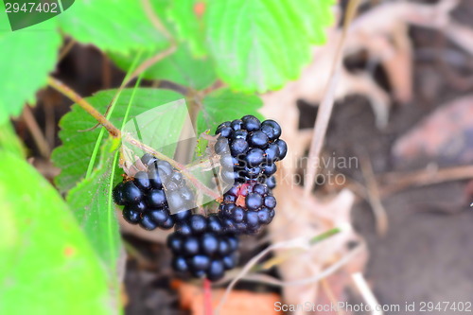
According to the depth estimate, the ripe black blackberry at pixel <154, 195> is 7.3 inches from the camera.
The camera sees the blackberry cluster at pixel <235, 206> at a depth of 7.4 inches.
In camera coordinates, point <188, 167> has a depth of 7.6 inches.
